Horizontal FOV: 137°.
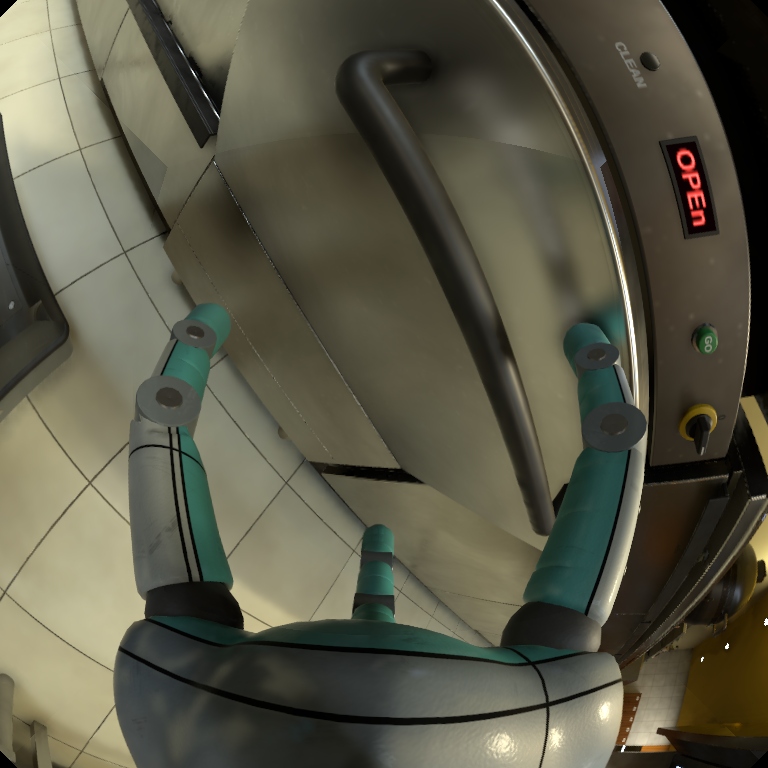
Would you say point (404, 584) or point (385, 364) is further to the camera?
point (404, 584)

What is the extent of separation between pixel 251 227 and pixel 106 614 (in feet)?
2.484

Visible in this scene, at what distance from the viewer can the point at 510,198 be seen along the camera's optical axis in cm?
10.1

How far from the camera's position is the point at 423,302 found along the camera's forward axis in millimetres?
191

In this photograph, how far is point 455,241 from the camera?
92 mm

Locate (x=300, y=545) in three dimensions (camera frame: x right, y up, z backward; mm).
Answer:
(-218, -421, -744)

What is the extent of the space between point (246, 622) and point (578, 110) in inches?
36.71

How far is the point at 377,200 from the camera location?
158 millimetres

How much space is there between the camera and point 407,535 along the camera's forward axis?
2.207 feet

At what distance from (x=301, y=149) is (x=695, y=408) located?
411 millimetres

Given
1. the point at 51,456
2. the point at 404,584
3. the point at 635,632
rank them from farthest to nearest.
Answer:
the point at 404,584 > the point at 635,632 > the point at 51,456

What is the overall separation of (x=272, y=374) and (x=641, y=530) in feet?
2.140

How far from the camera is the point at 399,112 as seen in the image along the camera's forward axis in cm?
7.5

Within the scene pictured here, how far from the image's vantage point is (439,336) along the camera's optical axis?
20.1cm

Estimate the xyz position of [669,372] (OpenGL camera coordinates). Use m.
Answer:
(0.268, 0.011, -0.216)

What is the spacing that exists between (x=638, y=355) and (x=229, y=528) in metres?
0.755

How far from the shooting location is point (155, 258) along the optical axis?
1.759ft

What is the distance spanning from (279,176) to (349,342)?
181 mm

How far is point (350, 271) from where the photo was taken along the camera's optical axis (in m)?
0.235

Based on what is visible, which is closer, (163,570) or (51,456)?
(163,570)

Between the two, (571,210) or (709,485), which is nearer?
(571,210)

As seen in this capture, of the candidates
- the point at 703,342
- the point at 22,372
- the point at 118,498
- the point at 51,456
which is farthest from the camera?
the point at 118,498

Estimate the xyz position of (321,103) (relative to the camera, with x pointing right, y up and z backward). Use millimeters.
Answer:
(-35, 158, -129)
